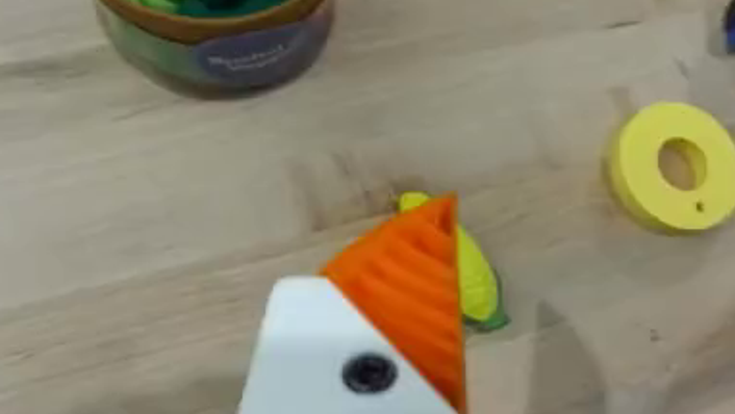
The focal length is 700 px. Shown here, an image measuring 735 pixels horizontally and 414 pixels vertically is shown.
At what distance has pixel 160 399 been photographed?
0.378 metres

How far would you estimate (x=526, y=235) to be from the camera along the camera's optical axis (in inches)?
17.26

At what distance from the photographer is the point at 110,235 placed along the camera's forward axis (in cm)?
41.0

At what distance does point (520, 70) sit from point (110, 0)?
0.264 m

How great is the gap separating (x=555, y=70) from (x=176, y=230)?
0.278 meters

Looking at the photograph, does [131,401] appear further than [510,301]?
No

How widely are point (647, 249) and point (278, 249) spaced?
0.238m

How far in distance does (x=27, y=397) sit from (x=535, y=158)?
0.321m

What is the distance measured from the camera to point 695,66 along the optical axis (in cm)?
51.2

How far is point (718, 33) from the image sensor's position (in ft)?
1.732

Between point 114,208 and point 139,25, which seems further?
point 114,208

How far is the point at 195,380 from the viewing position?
38.3cm

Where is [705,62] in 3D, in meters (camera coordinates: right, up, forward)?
(0.260, 0.112, 0.514)

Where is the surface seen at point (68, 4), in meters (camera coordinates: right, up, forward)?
(-0.183, 0.125, 0.467)

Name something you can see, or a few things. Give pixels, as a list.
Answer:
- vegetable [470,268]

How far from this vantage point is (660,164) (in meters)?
0.465

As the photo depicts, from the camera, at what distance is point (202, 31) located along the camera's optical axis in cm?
36.8

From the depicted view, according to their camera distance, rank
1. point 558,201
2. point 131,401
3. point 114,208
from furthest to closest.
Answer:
point 558,201, point 114,208, point 131,401
